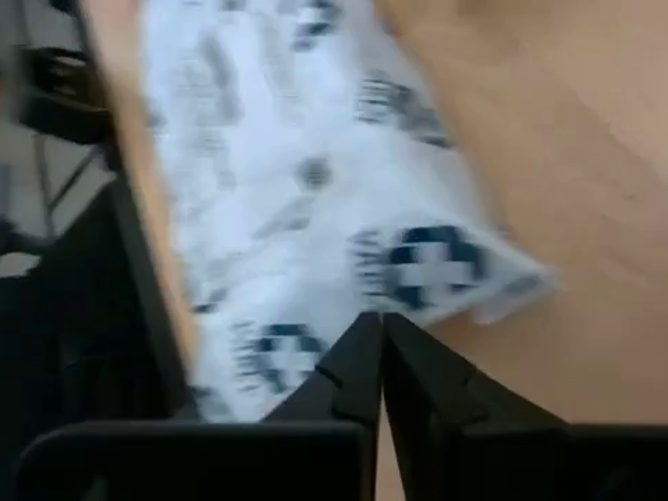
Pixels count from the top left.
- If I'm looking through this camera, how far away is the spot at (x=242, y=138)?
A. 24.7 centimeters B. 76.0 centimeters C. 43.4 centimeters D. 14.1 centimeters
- D
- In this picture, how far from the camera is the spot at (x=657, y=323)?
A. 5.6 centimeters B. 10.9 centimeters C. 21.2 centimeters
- B
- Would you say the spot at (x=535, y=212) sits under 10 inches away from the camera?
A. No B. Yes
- B
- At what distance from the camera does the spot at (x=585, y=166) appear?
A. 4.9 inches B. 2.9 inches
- A
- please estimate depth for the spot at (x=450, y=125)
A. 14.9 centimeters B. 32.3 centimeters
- A
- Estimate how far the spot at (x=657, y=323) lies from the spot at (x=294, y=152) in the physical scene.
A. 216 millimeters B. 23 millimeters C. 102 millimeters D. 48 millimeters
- C
